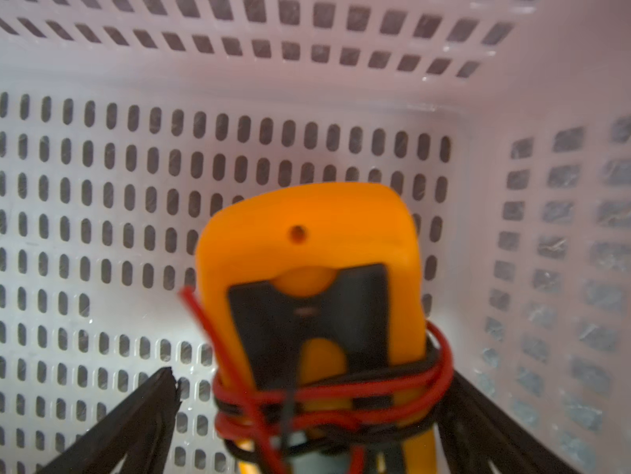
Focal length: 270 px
Tell me the sideways distance I'd have to cover to line up with the white perforated basket near (x=49, y=205). In m, please. No need to be exact. Return JSON. Positive means left.

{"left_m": 0.13}

Work out how far the gripper fingertips are from the yellow multimeter near (x=308, y=241). In m, please. No need to be exact. Return JSON.

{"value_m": 0.05}

would 0.11m of forward travel leave the gripper short of the white perforated basket near (x=49, y=205)
Return JSON.

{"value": false}

Give the up/down error between the gripper's forward axis and the white perforated basket near (x=49, y=205), measured in the wrist camera view. In m, please. No need to be exact. Return JSON. Count up as positive.

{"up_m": 0.04}

